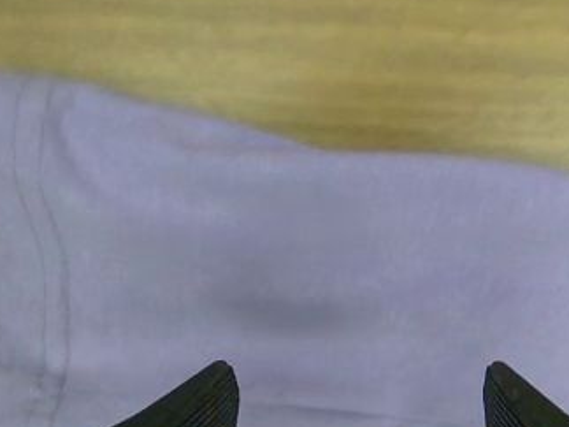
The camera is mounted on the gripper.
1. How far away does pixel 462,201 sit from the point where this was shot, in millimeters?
200
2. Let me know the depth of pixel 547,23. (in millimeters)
203
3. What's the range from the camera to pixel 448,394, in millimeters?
209
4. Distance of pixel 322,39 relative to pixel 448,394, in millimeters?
114
